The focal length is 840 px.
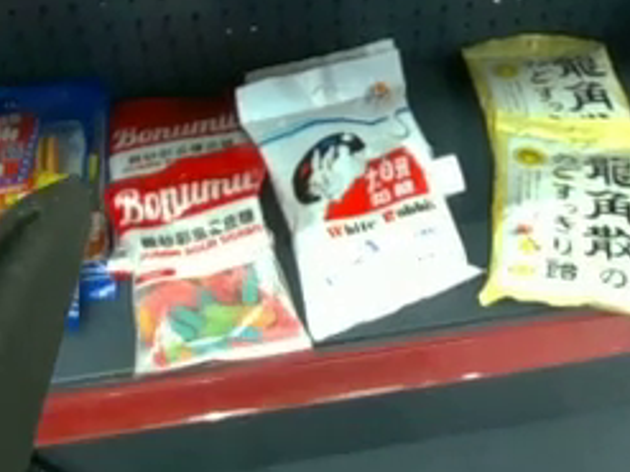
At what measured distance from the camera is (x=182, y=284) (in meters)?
0.623

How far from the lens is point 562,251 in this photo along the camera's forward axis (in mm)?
631

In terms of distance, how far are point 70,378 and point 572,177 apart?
0.412 m

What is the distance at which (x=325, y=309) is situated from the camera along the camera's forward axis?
62.2 centimetres

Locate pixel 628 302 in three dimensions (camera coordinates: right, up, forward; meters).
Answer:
(0.228, -0.049, 0.608)

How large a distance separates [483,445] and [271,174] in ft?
1.587

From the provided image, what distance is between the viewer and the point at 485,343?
0.624 meters

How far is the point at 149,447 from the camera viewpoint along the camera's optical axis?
98.2 centimetres

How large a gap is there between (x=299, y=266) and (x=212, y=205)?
3.12 inches

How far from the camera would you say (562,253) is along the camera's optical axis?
629 mm

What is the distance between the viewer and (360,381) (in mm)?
628

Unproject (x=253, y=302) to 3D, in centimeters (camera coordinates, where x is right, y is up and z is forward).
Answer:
(-4.3, -4.9, 62.0)

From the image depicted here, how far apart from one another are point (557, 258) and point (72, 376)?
1.187 ft

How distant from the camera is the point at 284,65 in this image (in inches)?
29.90

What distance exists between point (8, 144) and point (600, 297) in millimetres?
476

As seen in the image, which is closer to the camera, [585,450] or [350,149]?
[350,149]

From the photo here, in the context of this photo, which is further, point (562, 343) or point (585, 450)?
point (585, 450)

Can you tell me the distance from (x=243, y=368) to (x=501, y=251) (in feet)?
0.691

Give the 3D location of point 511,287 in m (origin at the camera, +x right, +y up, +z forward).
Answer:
(0.145, -0.038, 0.619)

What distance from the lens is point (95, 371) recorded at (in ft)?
1.995
